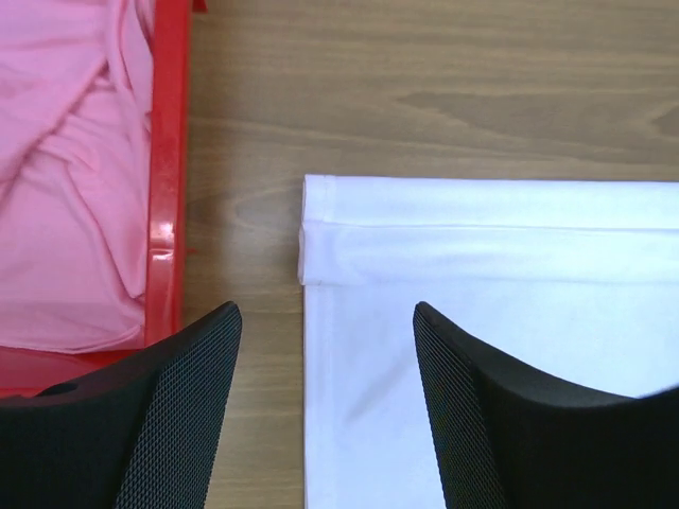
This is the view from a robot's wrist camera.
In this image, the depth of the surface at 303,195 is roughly 25.3 centimeters.
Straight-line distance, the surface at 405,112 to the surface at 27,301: 25.9 centimeters.
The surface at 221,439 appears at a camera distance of 26.4 centimeters.
